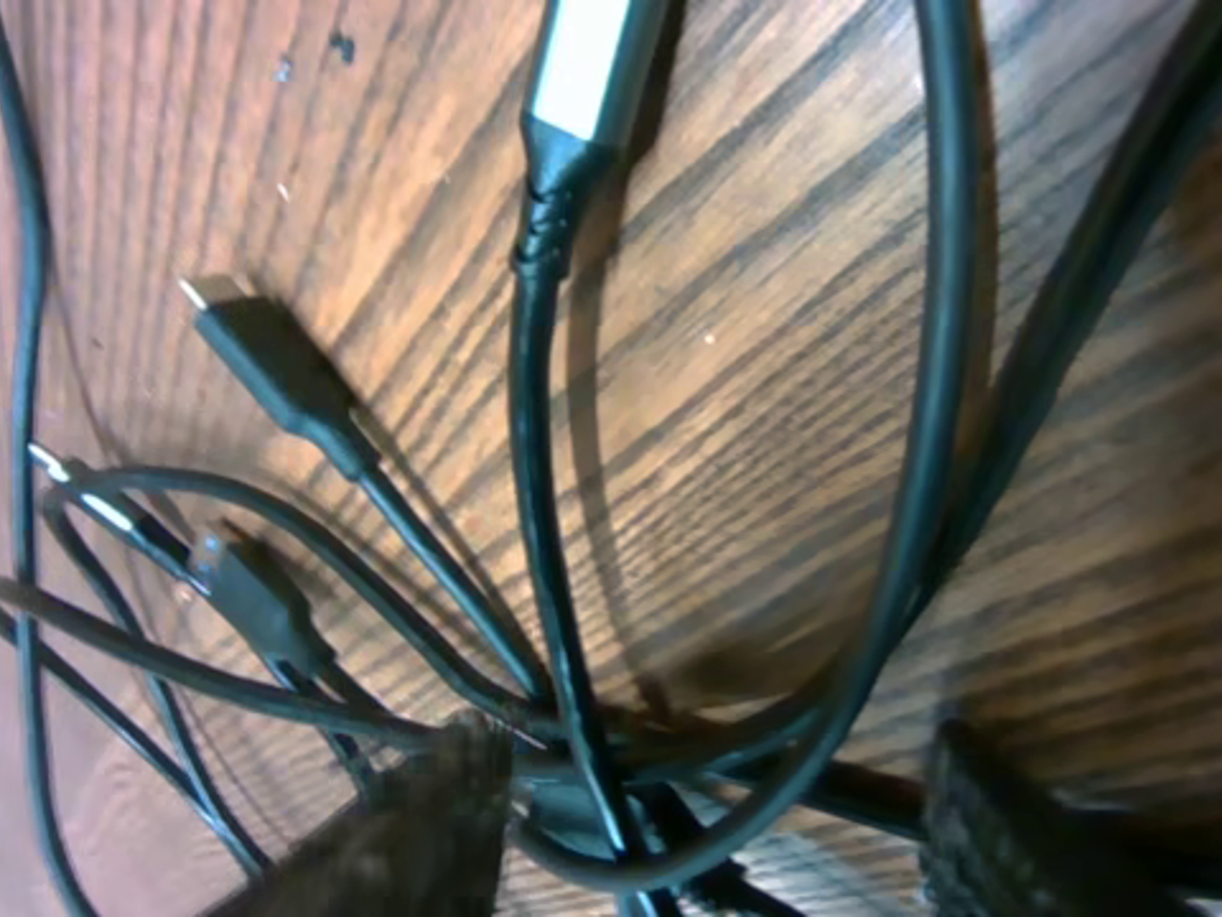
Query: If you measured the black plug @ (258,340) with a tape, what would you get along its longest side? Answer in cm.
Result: Approximately 4.2 cm
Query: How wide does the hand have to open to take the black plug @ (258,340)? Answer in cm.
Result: Approximately 1.3 cm
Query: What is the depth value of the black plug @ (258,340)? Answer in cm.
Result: Approximately 12.9 cm
